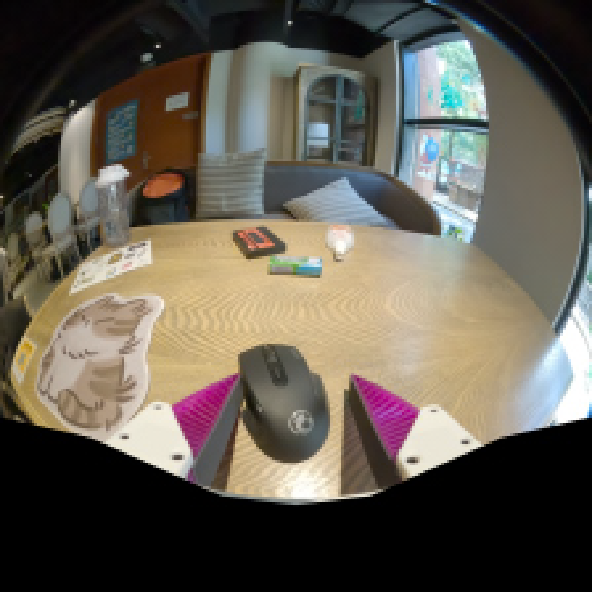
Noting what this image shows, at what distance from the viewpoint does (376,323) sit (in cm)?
28.8

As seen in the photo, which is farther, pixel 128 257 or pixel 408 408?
pixel 128 257

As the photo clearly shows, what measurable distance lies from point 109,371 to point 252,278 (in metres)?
0.254

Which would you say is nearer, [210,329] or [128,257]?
[210,329]

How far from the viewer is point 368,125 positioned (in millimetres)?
1911

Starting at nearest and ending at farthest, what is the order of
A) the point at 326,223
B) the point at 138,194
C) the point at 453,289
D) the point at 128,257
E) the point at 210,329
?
the point at 210,329, the point at 453,289, the point at 128,257, the point at 326,223, the point at 138,194

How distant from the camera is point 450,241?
60.5 centimetres

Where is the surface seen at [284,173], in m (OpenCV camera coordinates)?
(-0.075, -0.747, 1.278)

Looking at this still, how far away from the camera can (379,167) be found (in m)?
2.045

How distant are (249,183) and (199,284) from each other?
1109 mm

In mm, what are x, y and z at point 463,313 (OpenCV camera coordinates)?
(281, 30, 312)

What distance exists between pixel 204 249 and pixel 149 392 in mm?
328

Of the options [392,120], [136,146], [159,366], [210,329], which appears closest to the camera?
[159,366]

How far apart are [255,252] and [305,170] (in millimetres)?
1125

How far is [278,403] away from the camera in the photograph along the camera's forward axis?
157 millimetres

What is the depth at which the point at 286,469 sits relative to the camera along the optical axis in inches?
5.60

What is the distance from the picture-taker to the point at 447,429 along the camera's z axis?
0.074 meters

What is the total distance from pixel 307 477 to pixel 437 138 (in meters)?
2.094

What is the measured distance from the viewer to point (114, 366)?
19.6cm

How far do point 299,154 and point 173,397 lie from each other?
7.832 feet

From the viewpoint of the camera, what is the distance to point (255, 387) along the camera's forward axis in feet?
0.552

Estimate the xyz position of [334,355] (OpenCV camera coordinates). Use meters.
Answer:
(0.041, 0.065, 0.244)

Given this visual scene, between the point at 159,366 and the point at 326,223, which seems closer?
the point at 159,366
